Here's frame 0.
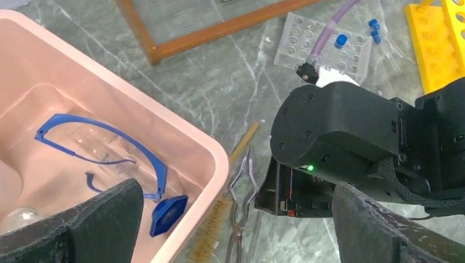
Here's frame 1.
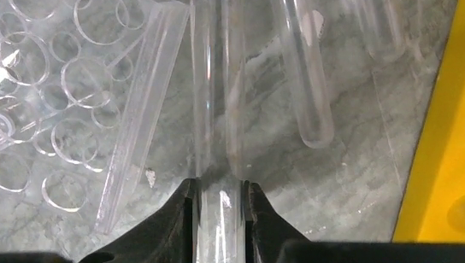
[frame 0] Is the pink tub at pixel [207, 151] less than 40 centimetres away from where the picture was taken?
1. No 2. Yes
2
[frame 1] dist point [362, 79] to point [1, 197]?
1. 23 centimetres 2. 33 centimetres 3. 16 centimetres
3
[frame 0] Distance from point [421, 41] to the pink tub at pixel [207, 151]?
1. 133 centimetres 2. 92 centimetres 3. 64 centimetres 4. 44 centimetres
4
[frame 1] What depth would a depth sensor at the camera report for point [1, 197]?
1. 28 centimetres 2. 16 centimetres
2
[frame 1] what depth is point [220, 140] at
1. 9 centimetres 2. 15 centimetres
2
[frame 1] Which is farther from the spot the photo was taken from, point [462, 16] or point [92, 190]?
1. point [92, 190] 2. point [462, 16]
1
